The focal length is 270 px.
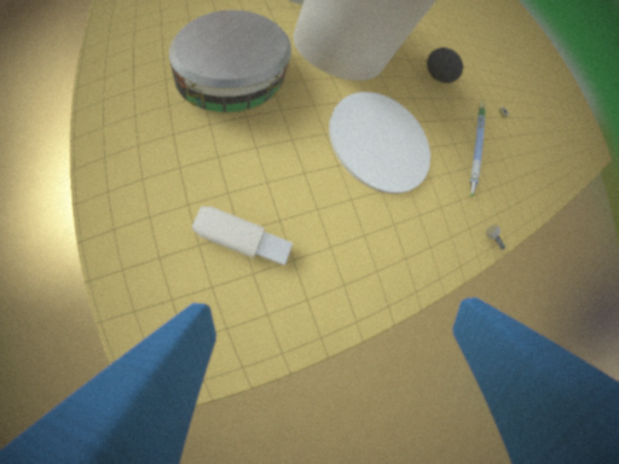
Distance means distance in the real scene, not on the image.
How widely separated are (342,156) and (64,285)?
1.028m

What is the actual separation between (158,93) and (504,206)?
33.0cm

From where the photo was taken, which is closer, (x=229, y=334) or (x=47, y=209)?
(x=229, y=334)

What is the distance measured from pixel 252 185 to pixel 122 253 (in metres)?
0.093

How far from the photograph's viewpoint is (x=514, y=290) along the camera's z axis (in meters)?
1.193

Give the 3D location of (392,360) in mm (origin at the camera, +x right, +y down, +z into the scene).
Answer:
(316, 492, 938)

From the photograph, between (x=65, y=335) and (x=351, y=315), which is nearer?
(x=351, y=315)

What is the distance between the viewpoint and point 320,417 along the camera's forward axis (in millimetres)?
829

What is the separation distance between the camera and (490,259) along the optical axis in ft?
0.707

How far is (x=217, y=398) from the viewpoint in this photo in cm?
13.9

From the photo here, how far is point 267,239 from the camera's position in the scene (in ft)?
0.510

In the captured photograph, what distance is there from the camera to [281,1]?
21.0 centimetres

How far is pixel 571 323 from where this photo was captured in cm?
137.9

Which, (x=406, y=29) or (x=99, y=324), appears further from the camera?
(x=406, y=29)

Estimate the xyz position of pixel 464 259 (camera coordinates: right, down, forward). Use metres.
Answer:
(0.131, 0.023, 0.206)

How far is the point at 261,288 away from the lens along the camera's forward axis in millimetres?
160

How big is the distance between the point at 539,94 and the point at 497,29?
164mm
